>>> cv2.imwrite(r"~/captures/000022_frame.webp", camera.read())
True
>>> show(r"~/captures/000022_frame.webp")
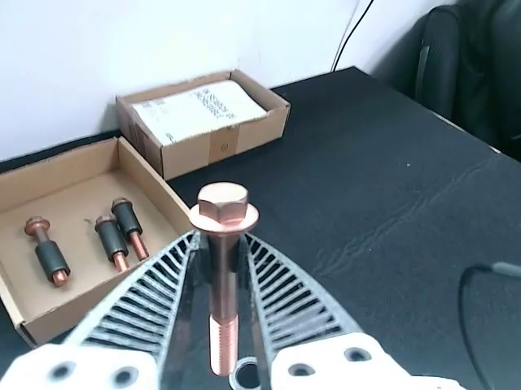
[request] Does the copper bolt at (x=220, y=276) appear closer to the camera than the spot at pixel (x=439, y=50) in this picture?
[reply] Yes
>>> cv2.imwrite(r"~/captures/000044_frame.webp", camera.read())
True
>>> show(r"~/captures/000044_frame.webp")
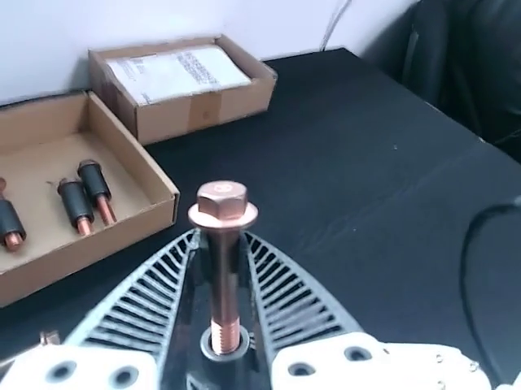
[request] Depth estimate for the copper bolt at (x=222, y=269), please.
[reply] 12.9 cm
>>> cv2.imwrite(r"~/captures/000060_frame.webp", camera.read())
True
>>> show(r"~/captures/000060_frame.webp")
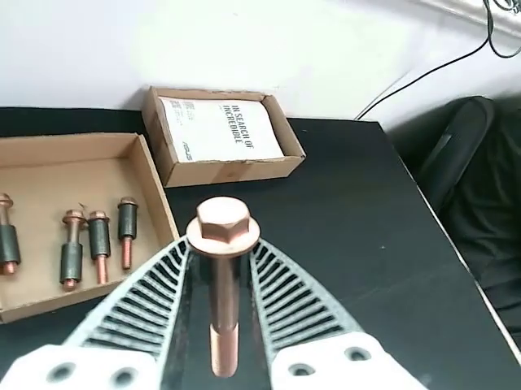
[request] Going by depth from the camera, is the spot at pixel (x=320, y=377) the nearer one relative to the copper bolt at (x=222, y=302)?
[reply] Yes
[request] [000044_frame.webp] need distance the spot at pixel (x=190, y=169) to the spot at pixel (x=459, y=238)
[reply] 30.9 cm
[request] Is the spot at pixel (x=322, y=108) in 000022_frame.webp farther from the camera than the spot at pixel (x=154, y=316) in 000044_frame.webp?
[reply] Yes
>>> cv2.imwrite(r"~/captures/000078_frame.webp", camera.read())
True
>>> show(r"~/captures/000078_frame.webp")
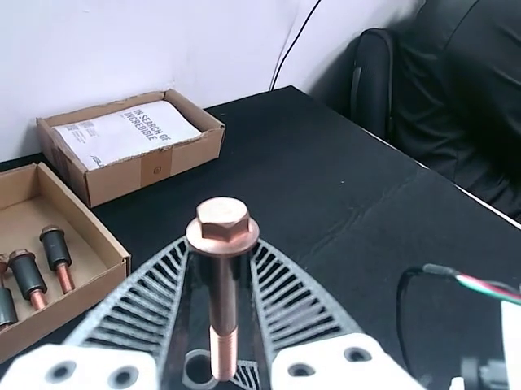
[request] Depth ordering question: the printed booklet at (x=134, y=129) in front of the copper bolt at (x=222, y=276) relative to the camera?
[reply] No
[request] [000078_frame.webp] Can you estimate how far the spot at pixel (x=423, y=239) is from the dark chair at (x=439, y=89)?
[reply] 45.0 cm
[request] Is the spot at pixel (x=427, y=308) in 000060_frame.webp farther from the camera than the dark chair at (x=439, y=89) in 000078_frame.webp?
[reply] No
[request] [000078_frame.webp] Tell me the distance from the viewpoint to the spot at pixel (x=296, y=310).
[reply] 9.2 cm
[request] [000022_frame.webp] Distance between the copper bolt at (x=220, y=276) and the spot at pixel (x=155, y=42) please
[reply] 38.4 cm
